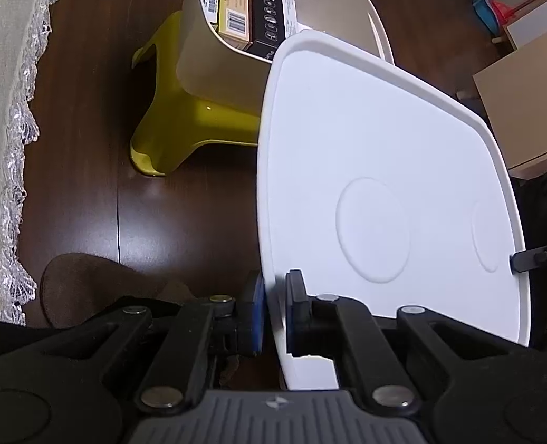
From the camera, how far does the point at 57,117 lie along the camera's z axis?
0.53 m

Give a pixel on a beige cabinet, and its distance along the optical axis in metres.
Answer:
(546, 103), 0.916 metres

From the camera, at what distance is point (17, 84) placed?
30.1 centimetres

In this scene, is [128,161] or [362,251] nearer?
[362,251]

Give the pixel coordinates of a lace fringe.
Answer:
(24,97)

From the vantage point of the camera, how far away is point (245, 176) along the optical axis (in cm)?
69.0

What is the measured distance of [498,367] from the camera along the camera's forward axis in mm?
64

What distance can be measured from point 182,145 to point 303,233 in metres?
0.39

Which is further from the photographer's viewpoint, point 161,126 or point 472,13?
point 472,13

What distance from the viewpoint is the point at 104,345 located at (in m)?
0.08

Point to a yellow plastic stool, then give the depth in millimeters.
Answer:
(178,125), 494 millimeters

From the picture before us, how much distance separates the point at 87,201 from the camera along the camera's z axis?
20.88 inches

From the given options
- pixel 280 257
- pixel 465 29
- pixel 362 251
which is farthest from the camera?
pixel 465 29

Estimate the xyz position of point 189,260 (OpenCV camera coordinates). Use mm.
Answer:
(-129, 59, 596)

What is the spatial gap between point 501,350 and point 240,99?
44.7 cm

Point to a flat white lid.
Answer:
(383,161)

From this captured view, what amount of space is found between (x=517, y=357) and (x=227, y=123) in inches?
18.68

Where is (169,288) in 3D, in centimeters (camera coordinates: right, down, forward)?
(-14.7, 9.6, 54.7)

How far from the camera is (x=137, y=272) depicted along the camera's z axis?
543 mm

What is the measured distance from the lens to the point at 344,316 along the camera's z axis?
0.10m

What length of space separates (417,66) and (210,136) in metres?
0.97
